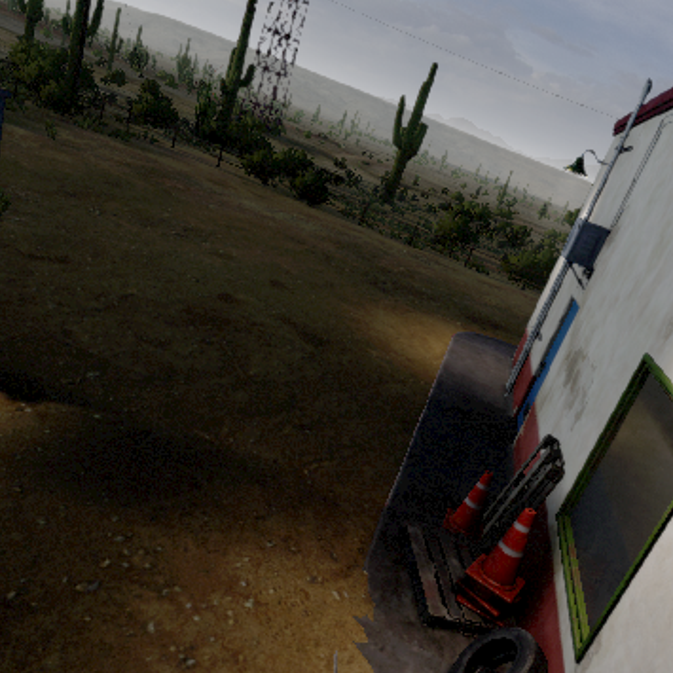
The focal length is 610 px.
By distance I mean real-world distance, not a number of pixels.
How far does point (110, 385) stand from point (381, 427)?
11.1 ft

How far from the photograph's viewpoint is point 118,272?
10.4 metres

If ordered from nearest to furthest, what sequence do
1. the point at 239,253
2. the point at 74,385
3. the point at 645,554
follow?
the point at 645,554, the point at 74,385, the point at 239,253

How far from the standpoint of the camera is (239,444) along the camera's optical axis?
6401mm

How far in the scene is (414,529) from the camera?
18.7 ft

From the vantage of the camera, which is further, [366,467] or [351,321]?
[351,321]

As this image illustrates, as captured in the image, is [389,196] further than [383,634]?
Yes

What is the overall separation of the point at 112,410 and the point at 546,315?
7189 mm

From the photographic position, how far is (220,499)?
5.39 m

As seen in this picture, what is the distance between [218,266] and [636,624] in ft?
35.0

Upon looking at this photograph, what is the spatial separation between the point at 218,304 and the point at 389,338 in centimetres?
338

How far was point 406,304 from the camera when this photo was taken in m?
14.8

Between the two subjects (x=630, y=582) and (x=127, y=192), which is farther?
(x=127, y=192)

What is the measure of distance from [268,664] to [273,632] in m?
0.28

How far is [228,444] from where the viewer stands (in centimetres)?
635

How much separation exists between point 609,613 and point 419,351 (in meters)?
8.50

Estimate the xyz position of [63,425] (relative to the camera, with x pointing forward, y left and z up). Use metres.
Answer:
(5.78, 2.60, -0.86)

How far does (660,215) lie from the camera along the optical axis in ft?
19.7

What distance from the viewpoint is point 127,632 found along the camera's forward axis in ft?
12.7

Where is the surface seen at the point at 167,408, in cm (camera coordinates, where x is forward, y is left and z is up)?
(669, 186, -81)

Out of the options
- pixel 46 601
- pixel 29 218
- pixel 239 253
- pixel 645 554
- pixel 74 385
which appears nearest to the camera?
pixel 645 554

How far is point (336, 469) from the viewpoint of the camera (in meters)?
6.62

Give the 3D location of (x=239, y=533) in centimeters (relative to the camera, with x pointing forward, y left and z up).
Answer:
(503, 82, -167)
